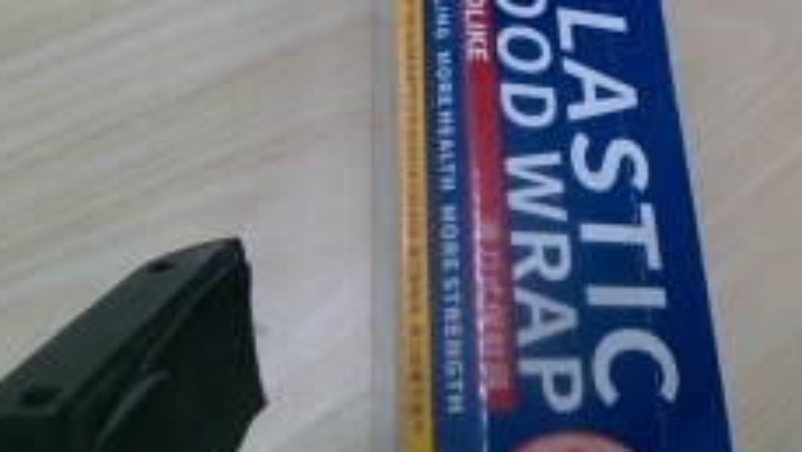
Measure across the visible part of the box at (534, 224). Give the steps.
Physical span ≈ 4.6 cm
Edge pixels: (402, 229), (696, 220)
Span in the image = √((696 - 402)² + (229 - 220)²) = 294 px
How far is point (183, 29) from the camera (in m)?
0.18
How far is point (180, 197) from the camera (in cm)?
16.5
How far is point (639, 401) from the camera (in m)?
0.11
